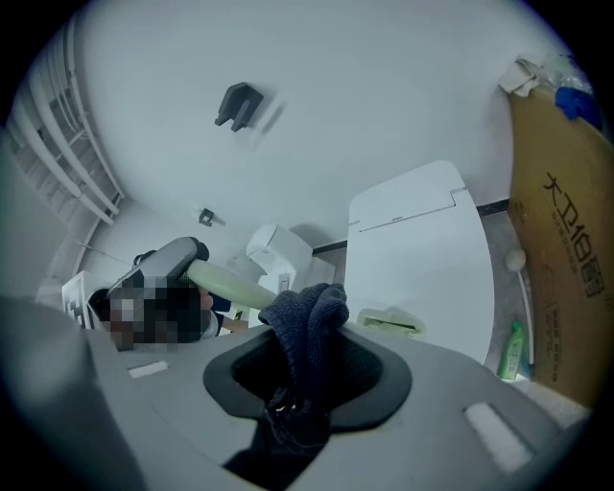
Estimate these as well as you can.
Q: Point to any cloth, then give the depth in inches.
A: [305, 320], 3 inches
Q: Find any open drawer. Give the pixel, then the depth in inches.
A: no open drawer in view
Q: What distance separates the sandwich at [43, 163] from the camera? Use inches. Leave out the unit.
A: no sandwich in this image
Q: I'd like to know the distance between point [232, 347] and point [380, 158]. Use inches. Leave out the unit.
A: 27
